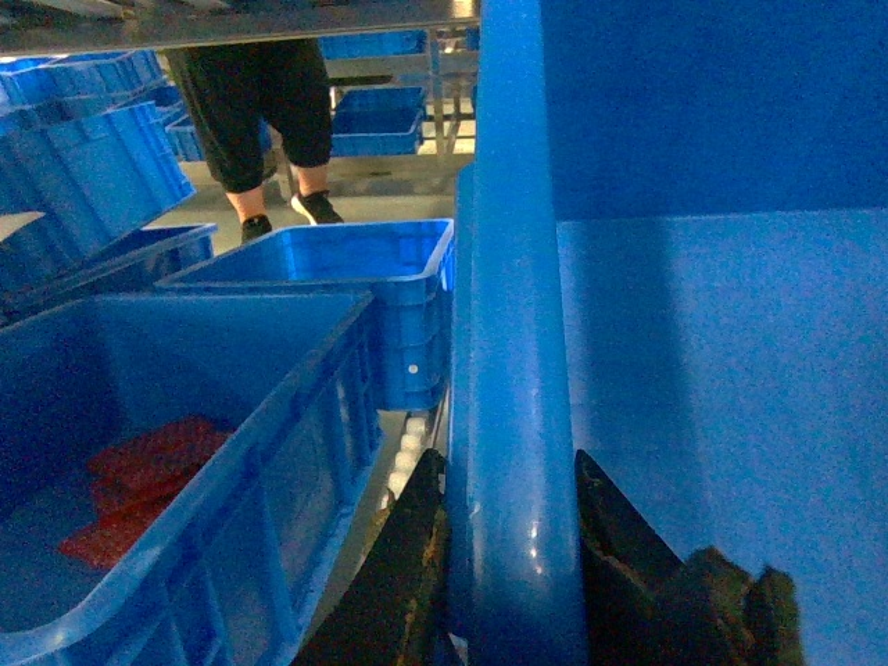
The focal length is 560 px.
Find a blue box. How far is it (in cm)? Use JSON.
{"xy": [103, 174], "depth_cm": 80.6}
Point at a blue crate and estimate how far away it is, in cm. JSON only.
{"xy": [219, 586], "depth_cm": 26.9}
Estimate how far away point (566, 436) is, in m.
0.085
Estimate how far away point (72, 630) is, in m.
0.179
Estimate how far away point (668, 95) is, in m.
0.235
